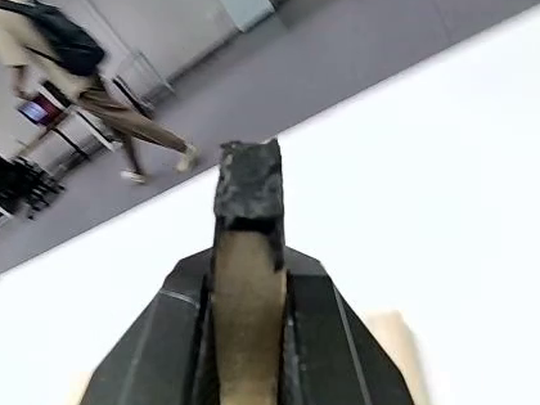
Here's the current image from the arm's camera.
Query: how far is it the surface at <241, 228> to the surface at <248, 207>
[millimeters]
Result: 4 millimeters.
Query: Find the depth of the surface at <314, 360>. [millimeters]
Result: 59 millimeters.
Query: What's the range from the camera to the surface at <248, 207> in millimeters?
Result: 64 millimeters.
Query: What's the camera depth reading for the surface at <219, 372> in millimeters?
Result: 72 millimeters.
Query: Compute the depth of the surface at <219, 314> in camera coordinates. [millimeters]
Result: 68 millimeters.
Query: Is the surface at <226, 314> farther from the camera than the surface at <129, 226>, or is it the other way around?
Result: The surface at <129, 226>.
